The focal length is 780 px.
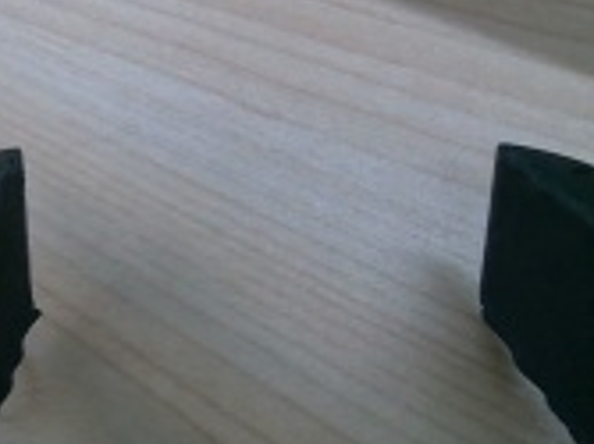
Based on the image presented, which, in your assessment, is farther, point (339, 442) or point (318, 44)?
point (318, 44)

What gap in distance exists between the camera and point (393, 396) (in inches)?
4.36

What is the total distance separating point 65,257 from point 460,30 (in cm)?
7.6

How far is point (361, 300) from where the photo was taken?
0.379ft

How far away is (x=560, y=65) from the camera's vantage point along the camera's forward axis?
13.3 cm

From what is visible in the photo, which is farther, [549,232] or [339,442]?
[339,442]

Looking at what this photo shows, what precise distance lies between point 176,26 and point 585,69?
69 mm

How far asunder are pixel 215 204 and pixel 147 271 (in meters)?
0.015

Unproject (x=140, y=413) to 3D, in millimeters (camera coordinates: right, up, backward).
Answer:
(-22, -26, -108)

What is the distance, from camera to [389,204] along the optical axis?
0.121 metres

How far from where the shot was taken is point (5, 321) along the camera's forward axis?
3.19 inches

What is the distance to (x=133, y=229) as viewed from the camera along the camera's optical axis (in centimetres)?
11.7

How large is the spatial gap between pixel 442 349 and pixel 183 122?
2.06 inches

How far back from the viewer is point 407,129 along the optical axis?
127mm

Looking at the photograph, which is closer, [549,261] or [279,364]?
[549,261]

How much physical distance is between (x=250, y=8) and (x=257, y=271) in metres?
0.048

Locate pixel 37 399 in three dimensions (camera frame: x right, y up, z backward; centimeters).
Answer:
(-3.6, -2.5, -10.7)

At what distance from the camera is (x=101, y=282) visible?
0.114 meters

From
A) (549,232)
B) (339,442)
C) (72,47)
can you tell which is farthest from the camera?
(72,47)

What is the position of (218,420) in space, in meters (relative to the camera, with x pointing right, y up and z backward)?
(-0.011, -0.027, -0.108)

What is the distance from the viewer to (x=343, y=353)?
113 millimetres

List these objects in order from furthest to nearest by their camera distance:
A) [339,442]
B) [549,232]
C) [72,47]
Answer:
[72,47]
[339,442]
[549,232]
